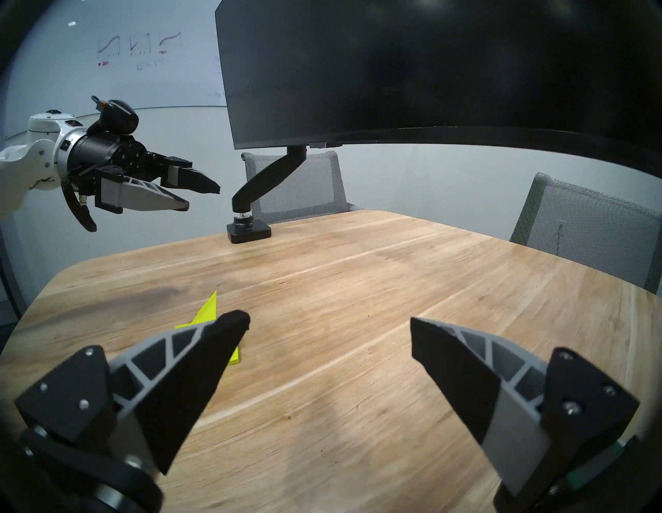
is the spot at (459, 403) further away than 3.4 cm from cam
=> yes
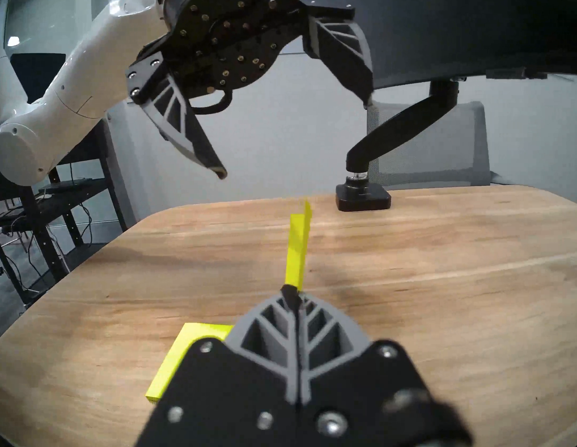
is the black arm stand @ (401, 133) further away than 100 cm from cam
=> no
